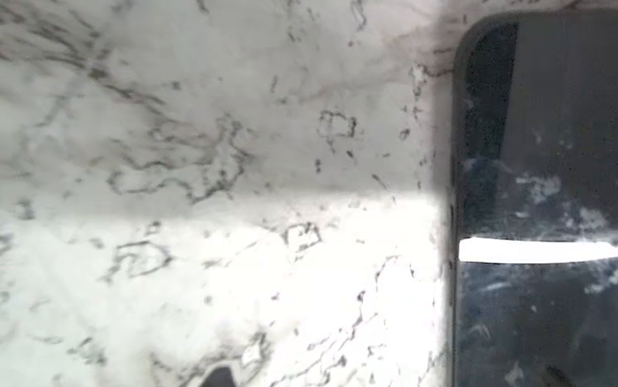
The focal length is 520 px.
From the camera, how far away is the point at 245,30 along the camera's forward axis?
11.4cm

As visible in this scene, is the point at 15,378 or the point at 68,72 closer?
the point at 68,72

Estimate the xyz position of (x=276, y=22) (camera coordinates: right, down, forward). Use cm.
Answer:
(-0.7, -3.6, 11.3)

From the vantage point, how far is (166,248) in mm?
136

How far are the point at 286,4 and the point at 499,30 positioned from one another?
0.153 ft

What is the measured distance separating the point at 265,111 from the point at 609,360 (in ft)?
0.353

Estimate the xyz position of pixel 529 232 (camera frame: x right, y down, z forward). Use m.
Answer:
(0.053, 0.009, 0.121)

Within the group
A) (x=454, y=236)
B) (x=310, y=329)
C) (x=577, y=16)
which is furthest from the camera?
(x=310, y=329)

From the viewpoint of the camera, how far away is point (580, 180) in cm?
11.6

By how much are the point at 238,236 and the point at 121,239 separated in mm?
27

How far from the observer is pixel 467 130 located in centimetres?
11.1

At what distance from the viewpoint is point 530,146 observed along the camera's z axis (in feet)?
0.369

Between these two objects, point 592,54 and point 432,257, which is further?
point 432,257

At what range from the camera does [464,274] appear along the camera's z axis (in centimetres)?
12.6

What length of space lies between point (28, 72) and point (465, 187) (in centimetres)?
10.0

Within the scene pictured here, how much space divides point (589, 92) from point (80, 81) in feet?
0.371

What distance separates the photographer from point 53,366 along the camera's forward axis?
0.150 meters

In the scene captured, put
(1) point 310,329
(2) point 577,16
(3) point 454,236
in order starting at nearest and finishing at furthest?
1. (2) point 577,16
2. (3) point 454,236
3. (1) point 310,329

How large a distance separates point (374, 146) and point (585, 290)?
0.063 meters

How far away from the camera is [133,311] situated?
143 millimetres

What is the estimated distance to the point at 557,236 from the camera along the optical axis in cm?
12.2

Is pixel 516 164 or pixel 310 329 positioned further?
pixel 310 329

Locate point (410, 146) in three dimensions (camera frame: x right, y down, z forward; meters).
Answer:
(0.025, -0.011, 0.123)
